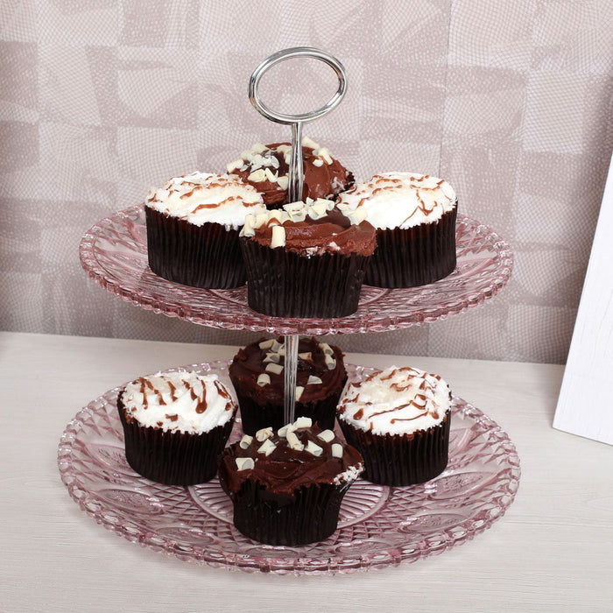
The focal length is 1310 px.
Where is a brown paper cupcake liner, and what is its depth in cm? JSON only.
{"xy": [301, 282], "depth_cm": 72.7}
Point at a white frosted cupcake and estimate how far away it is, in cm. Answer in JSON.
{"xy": [398, 425], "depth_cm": 82.0}
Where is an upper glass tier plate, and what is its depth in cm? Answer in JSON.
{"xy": [230, 306], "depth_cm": 74.6}
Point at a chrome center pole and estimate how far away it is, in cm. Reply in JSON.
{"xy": [296, 167], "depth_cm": 76.4}
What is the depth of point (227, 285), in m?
0.781
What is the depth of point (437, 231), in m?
0.781
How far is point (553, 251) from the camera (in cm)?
102.3
